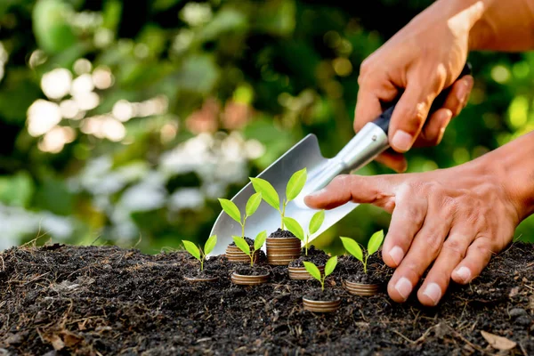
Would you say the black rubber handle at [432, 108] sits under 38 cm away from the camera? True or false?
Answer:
False
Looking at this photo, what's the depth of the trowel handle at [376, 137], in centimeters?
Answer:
70.1
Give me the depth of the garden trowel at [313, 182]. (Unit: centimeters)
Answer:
68.2
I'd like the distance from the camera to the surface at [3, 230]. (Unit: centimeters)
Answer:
83.1
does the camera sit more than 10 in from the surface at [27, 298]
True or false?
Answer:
True
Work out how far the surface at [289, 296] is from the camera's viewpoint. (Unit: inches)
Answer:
20.9
